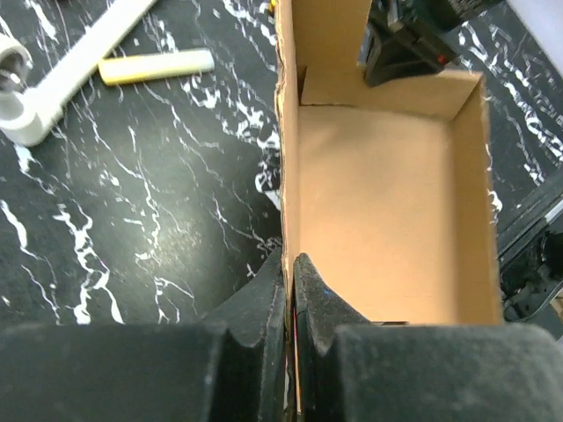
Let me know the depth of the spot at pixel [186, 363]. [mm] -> 32 mm
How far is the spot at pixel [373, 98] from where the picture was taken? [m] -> 0.405 m
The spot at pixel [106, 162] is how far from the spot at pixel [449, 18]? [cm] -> 33.3 cm
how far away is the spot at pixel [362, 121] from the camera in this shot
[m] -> 0.424 m
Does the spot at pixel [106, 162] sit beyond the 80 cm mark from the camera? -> no
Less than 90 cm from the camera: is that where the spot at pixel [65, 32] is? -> yes
